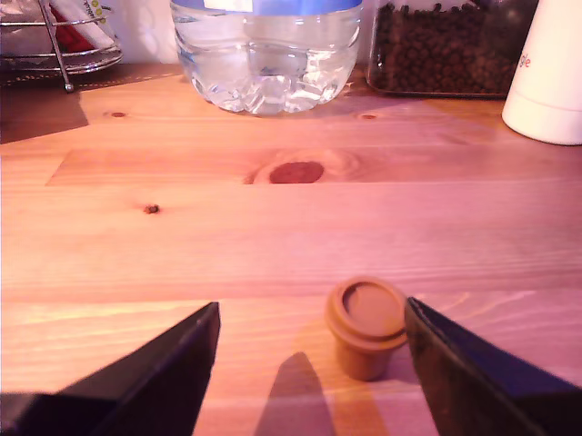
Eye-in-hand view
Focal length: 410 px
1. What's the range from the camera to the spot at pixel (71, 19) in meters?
Its depth is about 0.374 m.
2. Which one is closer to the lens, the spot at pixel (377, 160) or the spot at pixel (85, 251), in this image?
The closer one is the spot at pixel (85, 251).
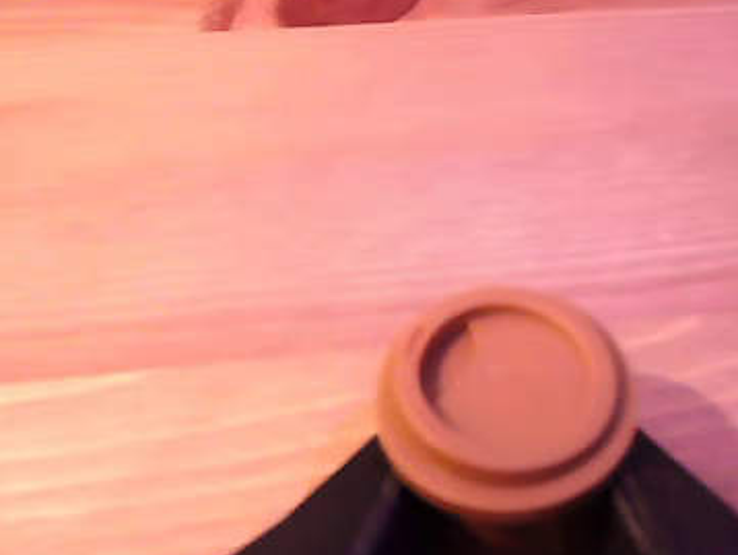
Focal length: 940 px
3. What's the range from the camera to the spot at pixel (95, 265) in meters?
Its depth is about 0.164 m.
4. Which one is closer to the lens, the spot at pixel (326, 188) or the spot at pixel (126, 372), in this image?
The closer one is the spot at pixel (126, 372).
